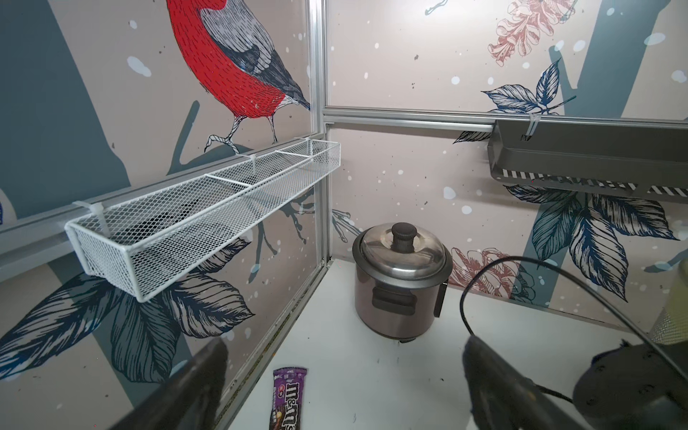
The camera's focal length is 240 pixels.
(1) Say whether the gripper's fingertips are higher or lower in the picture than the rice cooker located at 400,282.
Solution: lower
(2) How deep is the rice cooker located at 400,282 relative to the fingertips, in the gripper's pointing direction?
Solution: 27.0 centimetres
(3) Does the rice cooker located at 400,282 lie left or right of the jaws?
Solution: right
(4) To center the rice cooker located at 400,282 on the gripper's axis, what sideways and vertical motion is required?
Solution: 10.5 centimetres to the right, then 21.6 centimetres down
